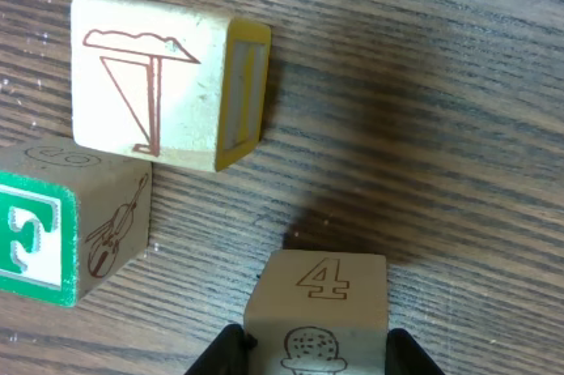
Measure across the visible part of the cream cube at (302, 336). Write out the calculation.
Physical size ~ 2.8 cm
Opposite edges: (249, 334), (385, 341)
Size in pixels = sqrt((385 - 249)**2 + (341 - 334)**2) = 136 px
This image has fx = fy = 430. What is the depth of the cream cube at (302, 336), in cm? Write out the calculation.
Depth = focal length * physical size / size in pixels = 430 * 2.8 / 136 = 8.9 cm
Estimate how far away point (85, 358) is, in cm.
14.1
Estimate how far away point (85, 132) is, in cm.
8.4
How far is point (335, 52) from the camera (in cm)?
10.2
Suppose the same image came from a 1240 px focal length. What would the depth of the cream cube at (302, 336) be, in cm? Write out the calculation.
Depth = focal length * physical size / size in pixels = 1240 * 2.8 / 136 = 25.5 cm
